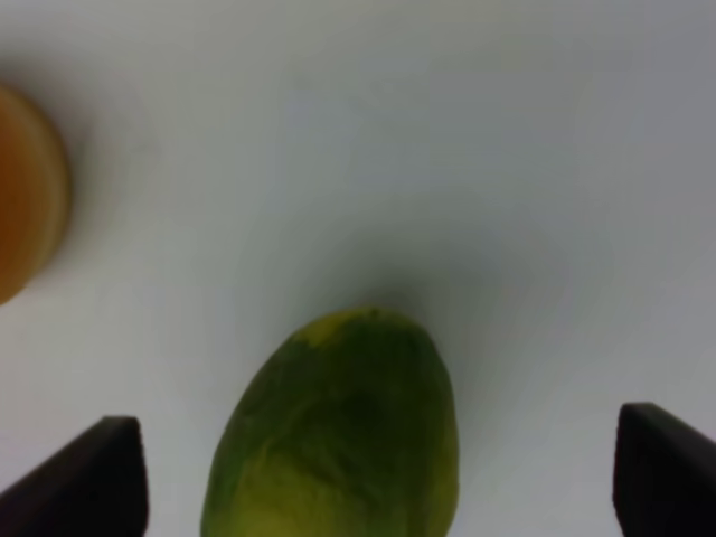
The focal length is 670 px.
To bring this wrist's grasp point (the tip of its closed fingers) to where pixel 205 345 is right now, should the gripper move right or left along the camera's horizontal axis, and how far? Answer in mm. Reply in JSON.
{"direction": "left", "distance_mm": 52}

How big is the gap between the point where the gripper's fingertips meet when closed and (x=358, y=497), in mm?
26

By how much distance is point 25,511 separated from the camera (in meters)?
0.09

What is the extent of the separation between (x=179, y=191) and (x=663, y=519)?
15.3 cm

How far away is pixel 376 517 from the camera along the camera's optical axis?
0.459 ft

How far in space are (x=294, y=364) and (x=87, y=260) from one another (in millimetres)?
86

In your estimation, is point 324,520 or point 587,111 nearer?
point 324,520

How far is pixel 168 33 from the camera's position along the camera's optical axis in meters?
0.20

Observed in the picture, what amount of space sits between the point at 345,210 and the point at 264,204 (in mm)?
24

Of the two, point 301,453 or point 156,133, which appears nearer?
point 301,453

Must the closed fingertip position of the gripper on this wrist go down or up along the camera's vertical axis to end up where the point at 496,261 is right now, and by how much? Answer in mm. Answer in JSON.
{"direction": "up", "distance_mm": 35}

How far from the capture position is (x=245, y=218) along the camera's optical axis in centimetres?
20.2

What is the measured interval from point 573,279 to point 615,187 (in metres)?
0.03

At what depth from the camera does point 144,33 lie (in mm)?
196

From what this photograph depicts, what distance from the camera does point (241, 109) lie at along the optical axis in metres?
0.20

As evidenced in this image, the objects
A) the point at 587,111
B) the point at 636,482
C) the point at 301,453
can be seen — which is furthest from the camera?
the point at 587,111

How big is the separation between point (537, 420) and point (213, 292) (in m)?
0.11

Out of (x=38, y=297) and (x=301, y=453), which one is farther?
(x=38, y=297)

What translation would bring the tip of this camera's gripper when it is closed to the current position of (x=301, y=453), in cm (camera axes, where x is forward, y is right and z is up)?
(2.2, -1.7, -0.7)

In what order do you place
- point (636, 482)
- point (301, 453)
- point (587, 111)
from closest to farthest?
point (636, 482)
point (301, 453)
point (587, 111)

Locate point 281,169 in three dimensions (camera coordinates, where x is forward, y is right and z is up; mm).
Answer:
(199, -23, 31)

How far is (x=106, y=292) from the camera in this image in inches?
8.16

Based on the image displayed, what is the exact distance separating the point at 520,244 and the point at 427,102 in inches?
1.96

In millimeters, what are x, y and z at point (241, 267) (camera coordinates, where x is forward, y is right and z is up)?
(204, -36, 2)

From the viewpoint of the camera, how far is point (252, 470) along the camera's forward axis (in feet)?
0.47

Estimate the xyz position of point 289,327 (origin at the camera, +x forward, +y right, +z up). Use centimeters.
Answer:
(20.6, -2.1, -1.6)

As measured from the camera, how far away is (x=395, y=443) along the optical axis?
0.484 ft
